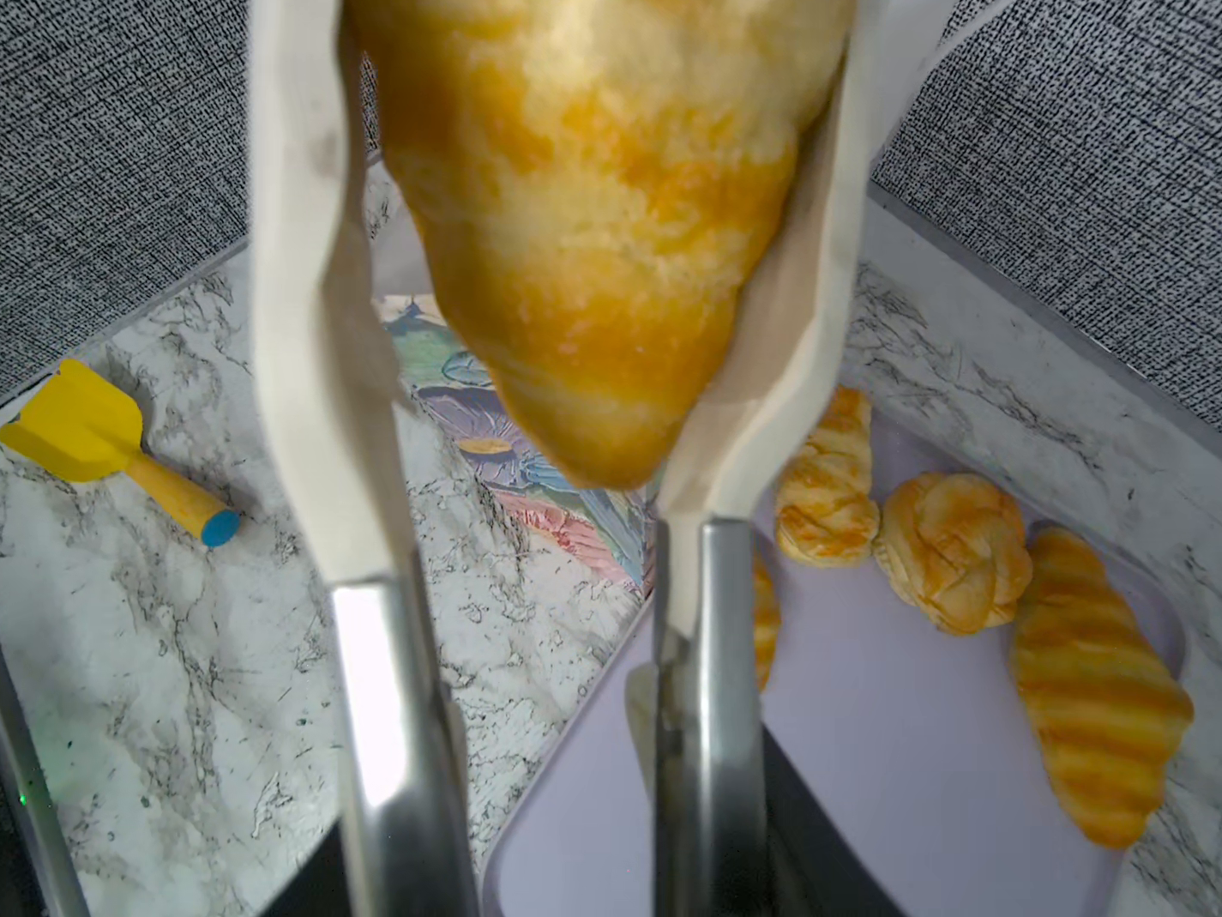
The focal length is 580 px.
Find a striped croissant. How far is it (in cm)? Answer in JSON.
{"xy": [1111, 713], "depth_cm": 29.6}
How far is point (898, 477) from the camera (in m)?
0.391
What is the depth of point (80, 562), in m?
0.404
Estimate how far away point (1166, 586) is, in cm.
36.0
